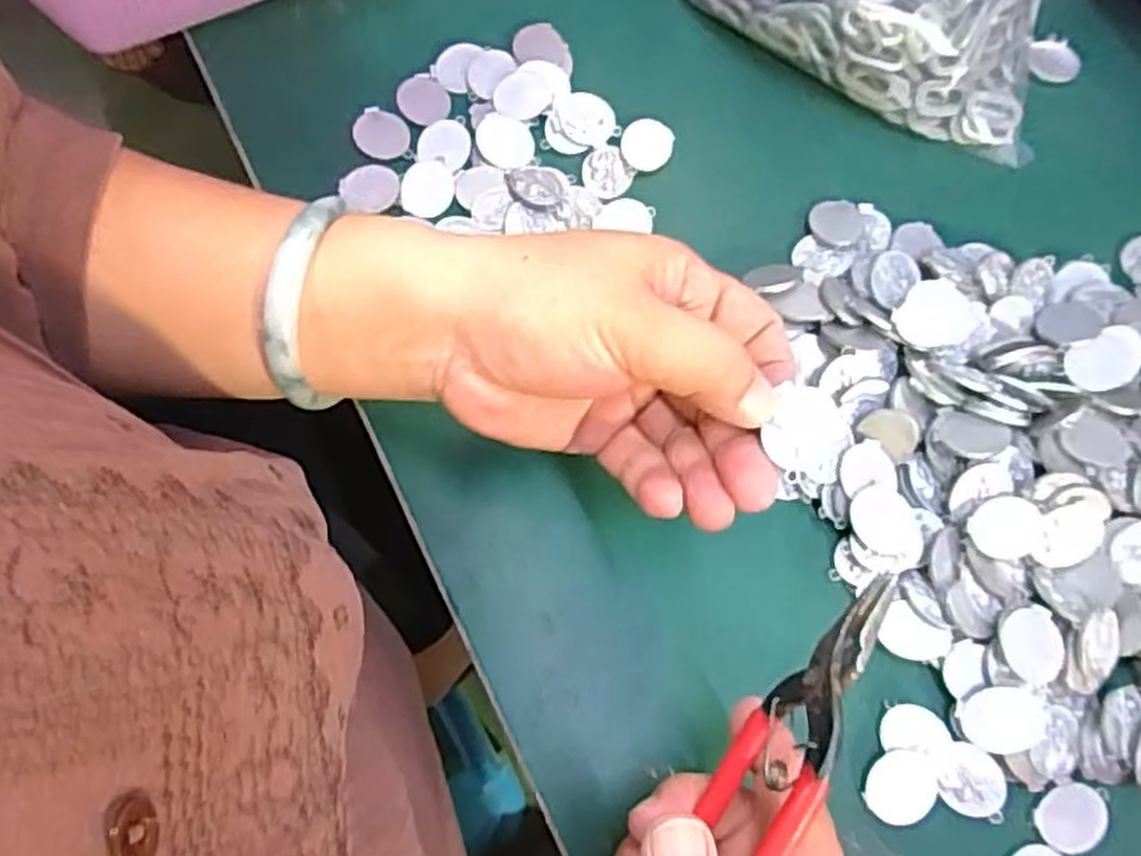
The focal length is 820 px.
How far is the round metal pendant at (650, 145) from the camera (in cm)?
35.4
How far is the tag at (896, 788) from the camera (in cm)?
28.4
